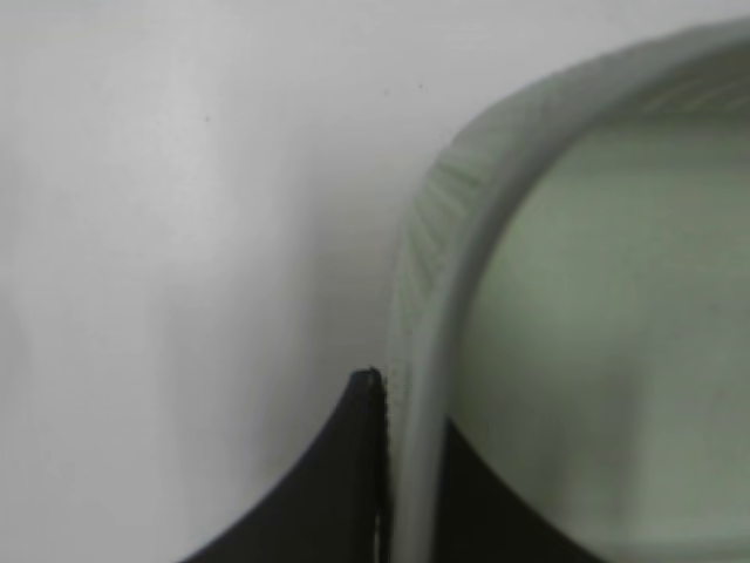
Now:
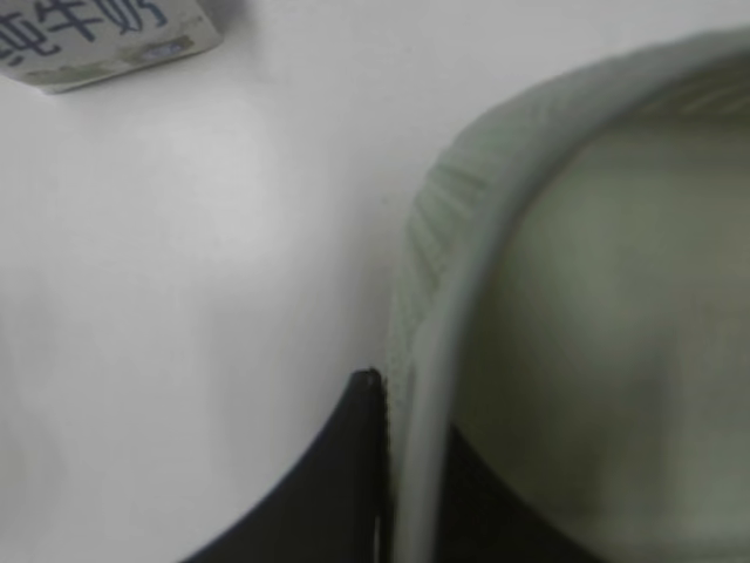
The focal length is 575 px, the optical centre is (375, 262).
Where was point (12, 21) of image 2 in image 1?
out of view
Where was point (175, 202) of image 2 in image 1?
[166, 74]
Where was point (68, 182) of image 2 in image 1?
[50, 39]
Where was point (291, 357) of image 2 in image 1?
[279, 254]
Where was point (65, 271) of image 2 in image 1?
[40, 138]
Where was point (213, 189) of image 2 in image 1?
[209, 64]
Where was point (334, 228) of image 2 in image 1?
[333, 121]
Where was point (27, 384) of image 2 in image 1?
out of view
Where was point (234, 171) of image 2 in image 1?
[233, 48]
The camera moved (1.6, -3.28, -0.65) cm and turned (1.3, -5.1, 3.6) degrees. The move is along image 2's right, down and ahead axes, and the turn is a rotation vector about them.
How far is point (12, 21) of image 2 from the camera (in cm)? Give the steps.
Match in image 1: out of view, so can't triangulate
Estimated depth: about 14.1 cm
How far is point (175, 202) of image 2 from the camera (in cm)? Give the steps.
Match in image 1: (166, 74)
Lens distortion: small
Without the rotation = (166, 74) rotated by (-1.3, 5.1, -3.6) degrees = (213, 105)
Parallax in y = 105 - 202 = -97 px
Pixels from centre = 105 - 262 = -157 px
Depth = (focal length * move down - pixels from centre * move ahead) / parallax = (575 * (-3.28) - (-157) * (-0.65)) / (-97) = (-1886 - 102.05) / (-97) = -1988.05 / (-97) = 20.5 cm
